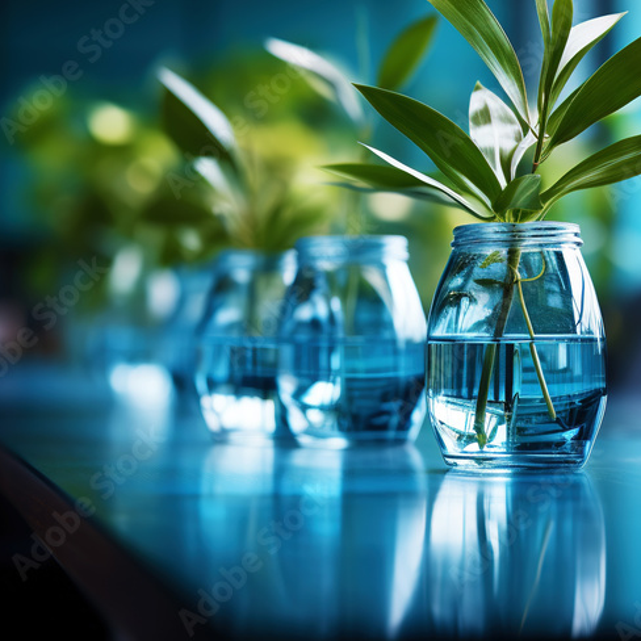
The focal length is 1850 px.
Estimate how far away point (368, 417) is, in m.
1.190
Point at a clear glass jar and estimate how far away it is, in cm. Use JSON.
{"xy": [516, 348], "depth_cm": 98.4}
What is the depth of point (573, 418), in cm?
100.5
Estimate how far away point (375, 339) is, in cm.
118.4
